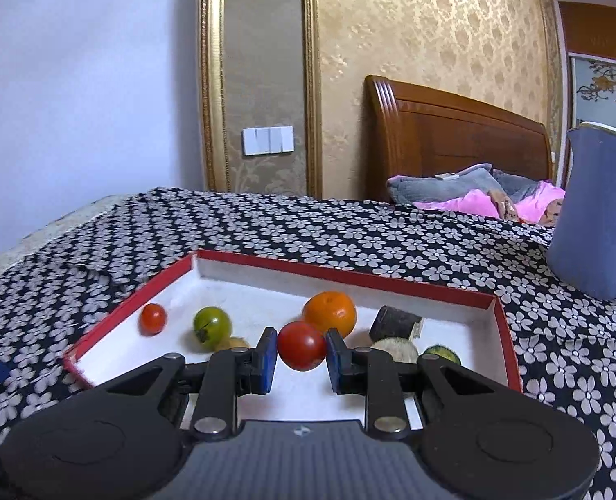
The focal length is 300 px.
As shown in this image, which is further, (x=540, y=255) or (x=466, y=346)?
(x=540, y=255)

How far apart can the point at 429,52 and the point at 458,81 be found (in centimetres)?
25.2

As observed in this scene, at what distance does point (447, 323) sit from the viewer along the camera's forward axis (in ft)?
0.828

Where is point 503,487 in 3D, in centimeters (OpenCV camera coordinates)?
(3.3, 3.9, 3.1)

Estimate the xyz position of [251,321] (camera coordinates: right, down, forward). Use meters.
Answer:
(-0.051, 0.064, 0.267)

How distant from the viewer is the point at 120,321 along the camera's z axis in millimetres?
232

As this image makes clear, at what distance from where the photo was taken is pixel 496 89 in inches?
55.88

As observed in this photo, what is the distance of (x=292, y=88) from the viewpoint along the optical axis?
93.6 centimetres

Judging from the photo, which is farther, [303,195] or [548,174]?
[548,174]

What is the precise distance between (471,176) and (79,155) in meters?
1.514

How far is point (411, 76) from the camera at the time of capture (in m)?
1.156

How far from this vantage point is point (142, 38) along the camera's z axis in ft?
2.339

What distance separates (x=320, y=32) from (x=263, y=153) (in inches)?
20.76

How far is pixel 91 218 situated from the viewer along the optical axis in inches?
22.78

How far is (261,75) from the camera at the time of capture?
877 millimetres

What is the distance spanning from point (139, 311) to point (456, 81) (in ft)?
5.445

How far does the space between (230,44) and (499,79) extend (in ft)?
5.236

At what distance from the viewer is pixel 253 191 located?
3.322ft

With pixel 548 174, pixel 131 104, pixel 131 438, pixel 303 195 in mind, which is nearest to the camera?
pixel 131 438

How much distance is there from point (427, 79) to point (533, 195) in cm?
76.1

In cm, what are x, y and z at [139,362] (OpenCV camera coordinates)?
(-14.2, 9.4, 21.7)

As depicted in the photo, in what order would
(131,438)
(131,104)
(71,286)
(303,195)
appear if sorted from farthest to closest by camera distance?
1. (303,195)
2. (131,104)
3. (71,286)
4. (131,438)
